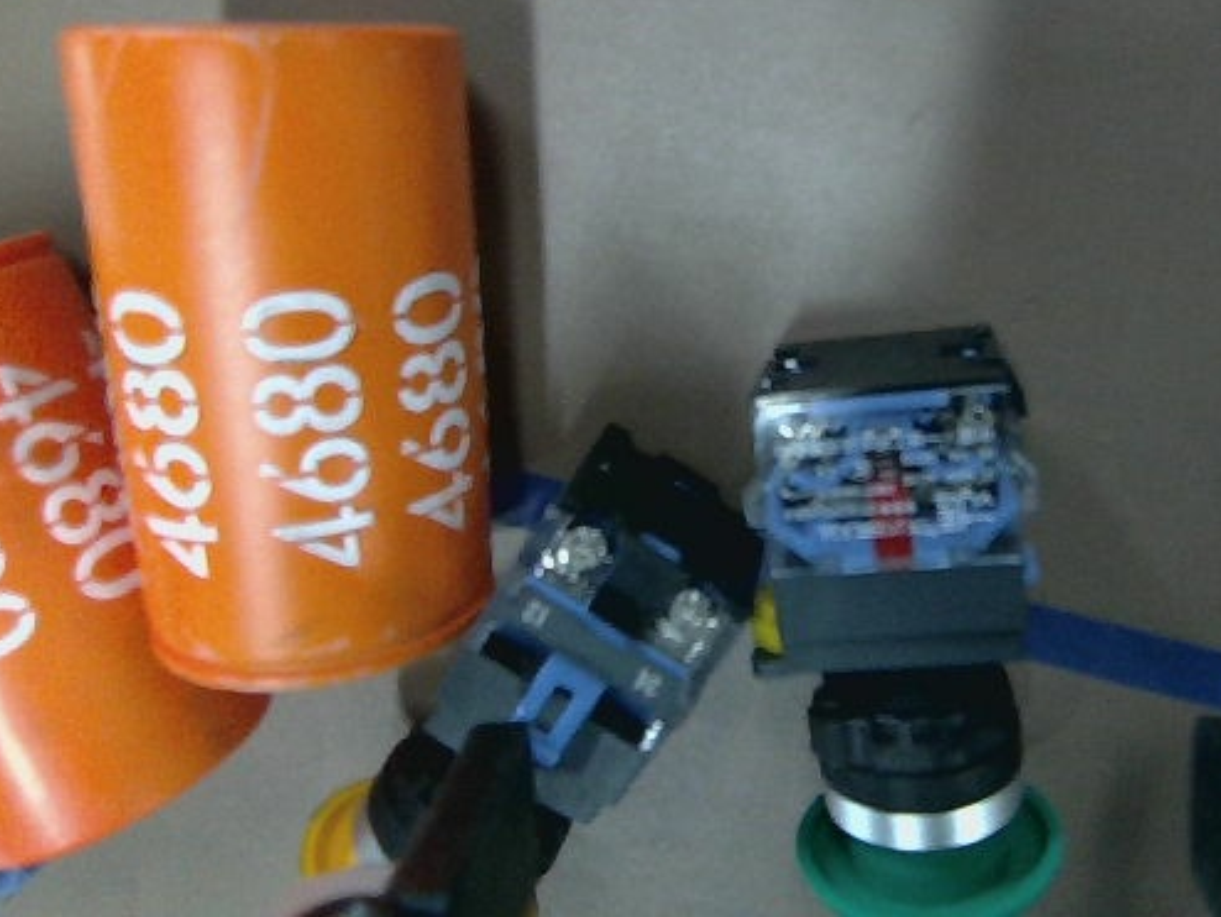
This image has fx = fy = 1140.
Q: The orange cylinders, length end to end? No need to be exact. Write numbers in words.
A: eight centimetres
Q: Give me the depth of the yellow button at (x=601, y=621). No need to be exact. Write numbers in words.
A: fifteen centimetres
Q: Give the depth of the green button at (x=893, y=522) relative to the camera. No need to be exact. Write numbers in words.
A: fifteen centimetres
